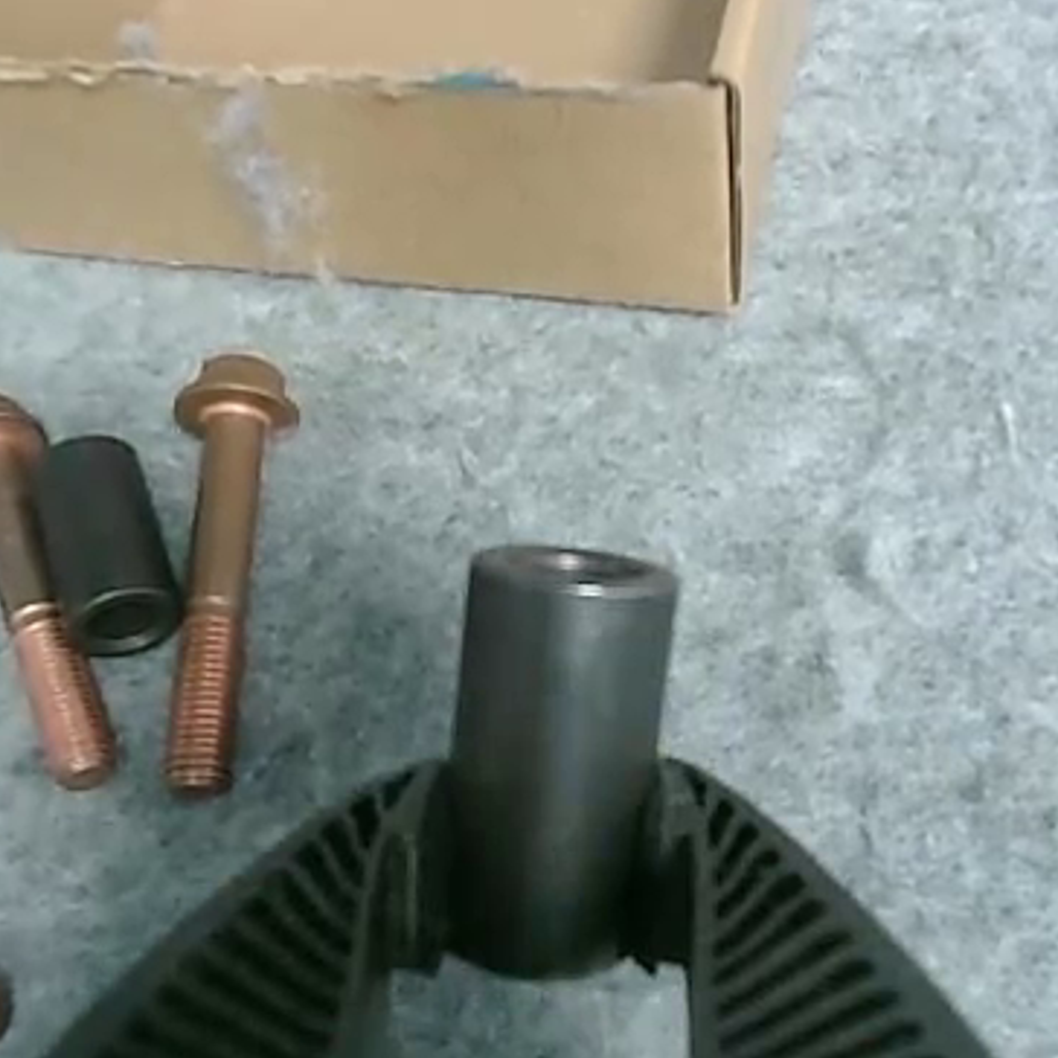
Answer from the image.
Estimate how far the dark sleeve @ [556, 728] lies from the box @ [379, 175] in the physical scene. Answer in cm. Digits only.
13.2
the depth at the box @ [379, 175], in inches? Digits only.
8.6
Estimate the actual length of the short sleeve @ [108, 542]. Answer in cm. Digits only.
3.8
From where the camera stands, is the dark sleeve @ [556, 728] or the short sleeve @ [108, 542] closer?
dark sleeve
